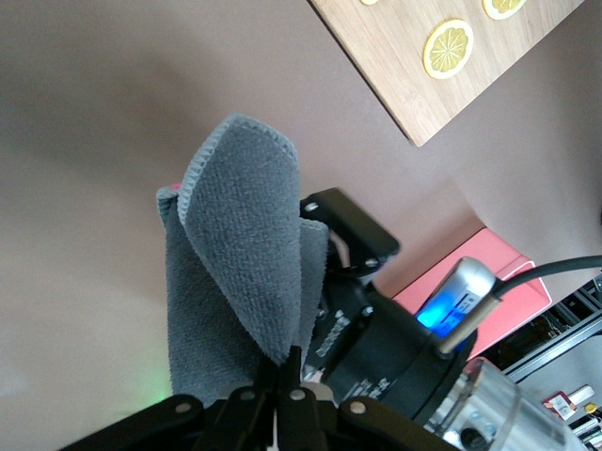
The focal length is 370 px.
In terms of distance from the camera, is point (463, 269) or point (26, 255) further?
point (26, 255)

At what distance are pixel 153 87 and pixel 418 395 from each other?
325 mm

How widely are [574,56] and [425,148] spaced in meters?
0.224

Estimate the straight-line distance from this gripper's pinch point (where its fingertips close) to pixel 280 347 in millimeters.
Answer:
28

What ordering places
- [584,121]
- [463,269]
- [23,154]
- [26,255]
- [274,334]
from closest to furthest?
[274,334] < [463,269] < [23,154] < [26,255] < [584,121]

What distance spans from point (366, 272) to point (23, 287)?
0.422 metres

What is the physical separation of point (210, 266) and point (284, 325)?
0.123 feet

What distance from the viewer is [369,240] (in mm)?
198

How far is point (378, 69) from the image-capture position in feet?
1.250

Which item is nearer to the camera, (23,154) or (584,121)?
(23,154)

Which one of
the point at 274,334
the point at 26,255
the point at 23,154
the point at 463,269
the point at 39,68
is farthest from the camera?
the point at 26,255

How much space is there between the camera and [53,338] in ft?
1.598

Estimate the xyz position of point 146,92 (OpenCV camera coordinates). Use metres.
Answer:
(-0.144, -0.125, 0.330)

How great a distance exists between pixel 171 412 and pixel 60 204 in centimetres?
34.8

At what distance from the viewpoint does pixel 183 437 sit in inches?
4.14

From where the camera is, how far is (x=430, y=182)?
0.541 meters

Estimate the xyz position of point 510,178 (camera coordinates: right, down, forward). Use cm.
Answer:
(34.3, -8.4, 60.2)

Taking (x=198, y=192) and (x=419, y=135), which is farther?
(x=419, y=135)

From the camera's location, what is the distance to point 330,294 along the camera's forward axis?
0.697 ft

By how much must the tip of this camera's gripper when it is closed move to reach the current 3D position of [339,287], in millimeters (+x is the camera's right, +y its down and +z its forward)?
(31, -28, 47)

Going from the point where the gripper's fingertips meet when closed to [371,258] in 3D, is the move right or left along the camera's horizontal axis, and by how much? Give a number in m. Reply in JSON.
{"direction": "right", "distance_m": 0.047}

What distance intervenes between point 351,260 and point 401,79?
276 mm

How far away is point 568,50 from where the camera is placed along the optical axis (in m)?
0.465

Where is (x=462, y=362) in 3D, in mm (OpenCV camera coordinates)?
(94, 78, 214)

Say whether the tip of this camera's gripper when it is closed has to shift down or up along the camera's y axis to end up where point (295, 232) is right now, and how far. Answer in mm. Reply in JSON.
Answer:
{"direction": "up", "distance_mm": 61}

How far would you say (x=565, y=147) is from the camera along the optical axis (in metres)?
0.595

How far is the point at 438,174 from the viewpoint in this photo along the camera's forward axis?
1.757 ft
